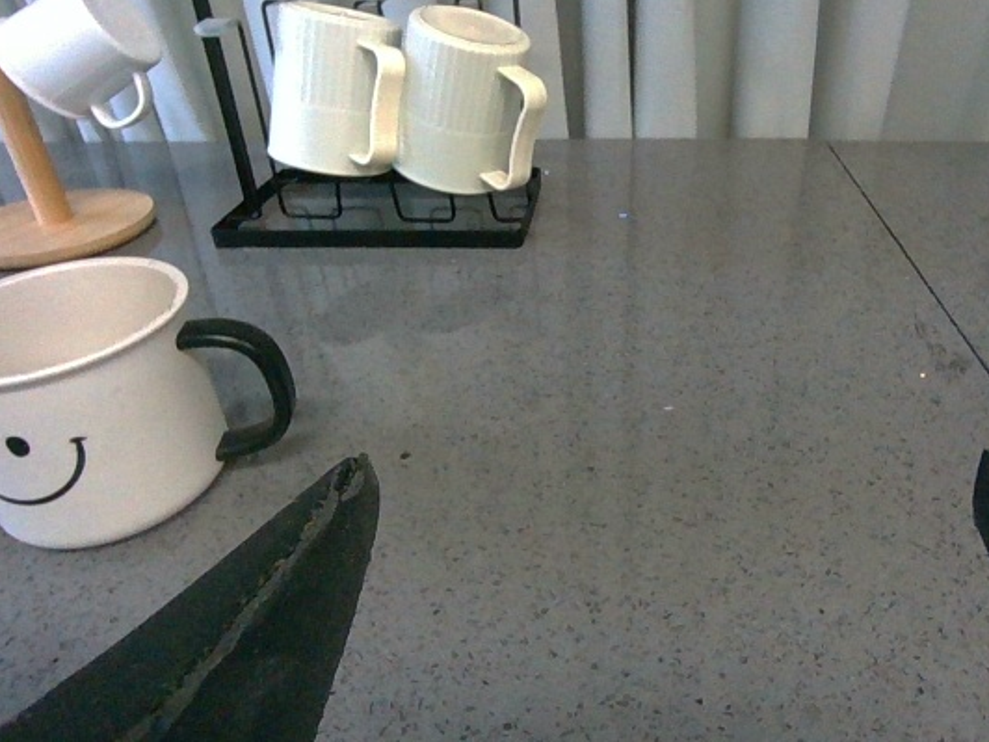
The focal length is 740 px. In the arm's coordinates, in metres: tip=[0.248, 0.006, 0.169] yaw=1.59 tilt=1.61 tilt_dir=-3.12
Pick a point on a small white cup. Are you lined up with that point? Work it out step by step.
Small white cup: at (339, 62)
Spot straight below the gripper: below the image
Offset right in the image ≈ -0.167 m
Offset up in the image ≈ 0.392 m
Image right, in the arm's axes = (cos(yaw), sin(yaw)) = (cos(1.59), sin(1.59)) = (-0.019, 1.000)
Image up, in the arm's axes = (-sin(yaw), cos(yaw)) = (-1.000, -0.019)
Move = offset right * image right + offset up * image up = -0.167 * (-0.019, 1.000) + 0.392 * (-1.000, -0.019) = (-0.389, -0.174) m
Target = tip + move = (0.248, 0.006) + (-0.389, -0.174) = (-0.141, -0.168) m
Distance to move = sqrt((-0.389)^2 + (-0.174)^2) = 0.426 m
Lined up (within 0.02 m)? 0.426 >= 0.02, so no
